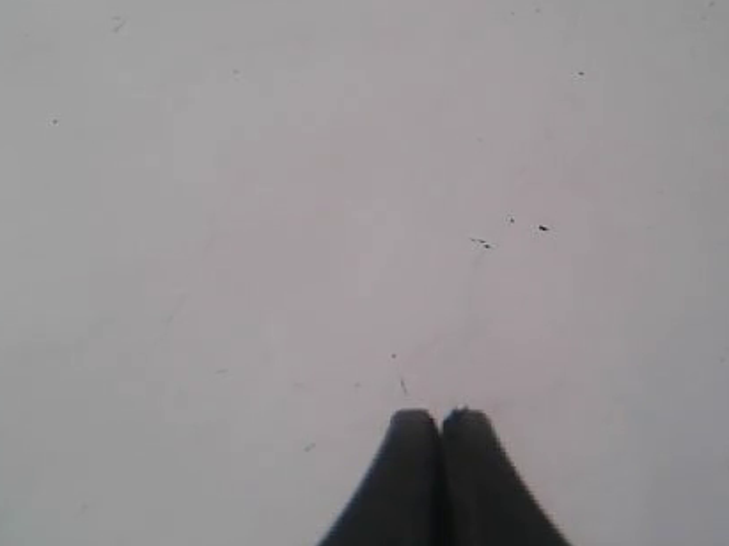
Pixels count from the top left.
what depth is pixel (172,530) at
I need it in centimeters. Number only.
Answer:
27.1
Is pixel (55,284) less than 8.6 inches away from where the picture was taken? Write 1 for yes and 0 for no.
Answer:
0
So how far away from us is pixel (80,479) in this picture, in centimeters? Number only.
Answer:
29.0
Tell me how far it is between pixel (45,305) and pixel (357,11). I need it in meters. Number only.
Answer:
0.219
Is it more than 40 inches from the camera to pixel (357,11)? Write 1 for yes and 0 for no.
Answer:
0
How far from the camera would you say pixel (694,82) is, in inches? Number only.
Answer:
14.7
